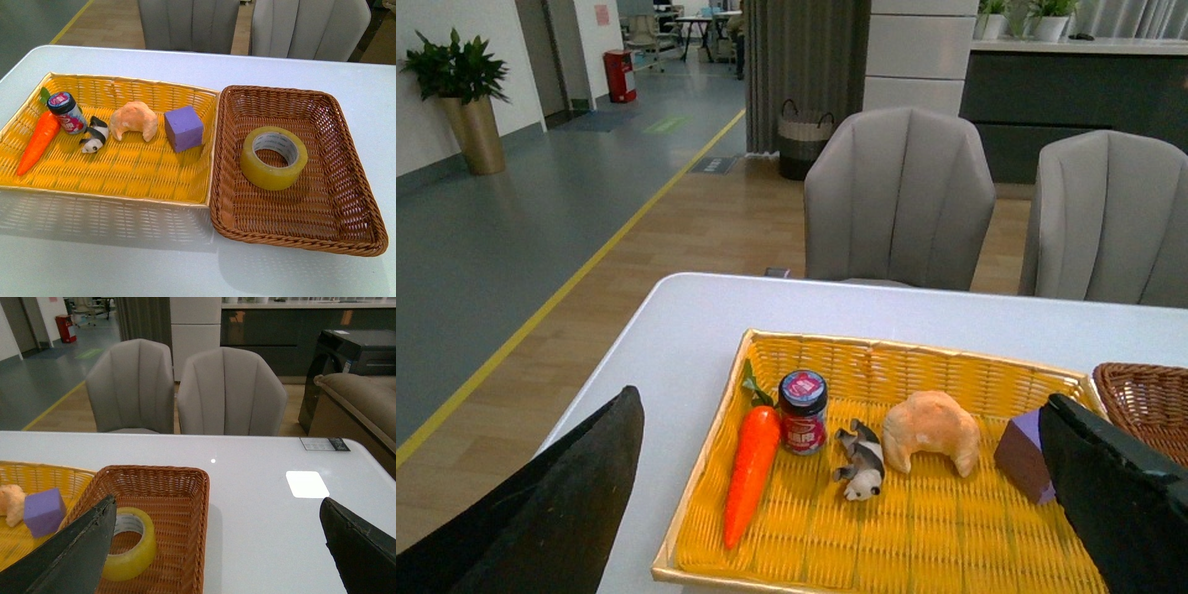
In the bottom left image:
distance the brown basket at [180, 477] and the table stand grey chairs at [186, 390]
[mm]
481
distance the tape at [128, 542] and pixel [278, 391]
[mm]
768
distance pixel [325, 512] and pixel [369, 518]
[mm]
570
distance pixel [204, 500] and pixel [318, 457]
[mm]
452
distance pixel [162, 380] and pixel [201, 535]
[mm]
805
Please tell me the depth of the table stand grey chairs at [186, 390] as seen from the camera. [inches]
36.7
